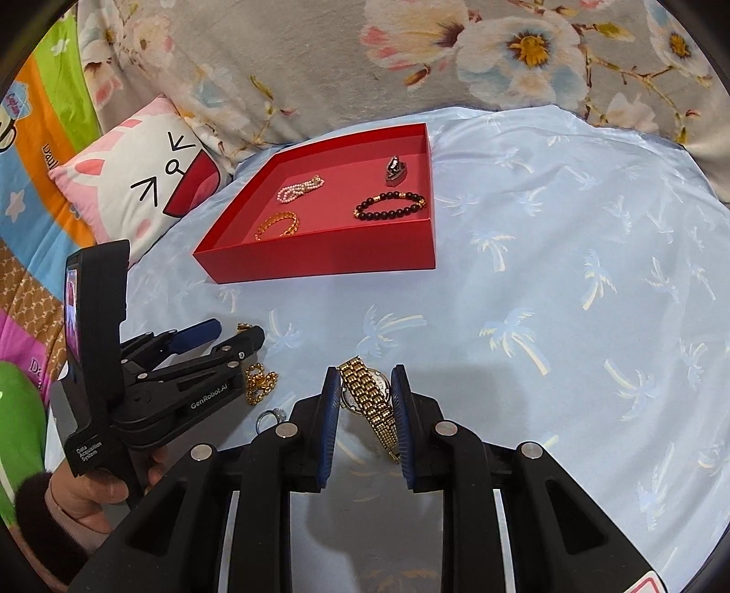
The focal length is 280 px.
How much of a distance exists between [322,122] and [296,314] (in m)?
0.438

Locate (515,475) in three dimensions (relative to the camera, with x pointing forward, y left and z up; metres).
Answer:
(0.058, -0.039, -0.045)

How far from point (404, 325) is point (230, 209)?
26.3 centimetres

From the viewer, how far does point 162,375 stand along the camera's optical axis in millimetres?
124

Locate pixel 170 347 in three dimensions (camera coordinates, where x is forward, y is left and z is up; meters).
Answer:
(0.189, 0.160, -0.033)

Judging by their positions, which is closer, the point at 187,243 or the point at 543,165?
the point at 543,165

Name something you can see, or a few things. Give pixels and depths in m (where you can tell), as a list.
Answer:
- pink-and-white cartoon-face pillow (146,182): 0.408 m
- gold metal-link wristwatch (371,398): 0.114 m
- light blue palm-print bedsheet (570,297): 0.170 m
- silver ring (269,418)

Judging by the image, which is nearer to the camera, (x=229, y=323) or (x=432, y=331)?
(x=432, y=331)

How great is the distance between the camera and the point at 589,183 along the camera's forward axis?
0.751ft

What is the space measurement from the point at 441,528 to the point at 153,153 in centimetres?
72.7

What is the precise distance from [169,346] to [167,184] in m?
0.468

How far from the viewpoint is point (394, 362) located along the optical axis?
0.180 metres

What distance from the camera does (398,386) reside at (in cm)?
10.1

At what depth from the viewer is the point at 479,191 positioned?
27.5cm

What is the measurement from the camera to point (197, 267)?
1.096ft

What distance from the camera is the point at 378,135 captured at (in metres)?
0.349

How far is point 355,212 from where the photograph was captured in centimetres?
29.5

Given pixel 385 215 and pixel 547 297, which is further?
pixel 385 215
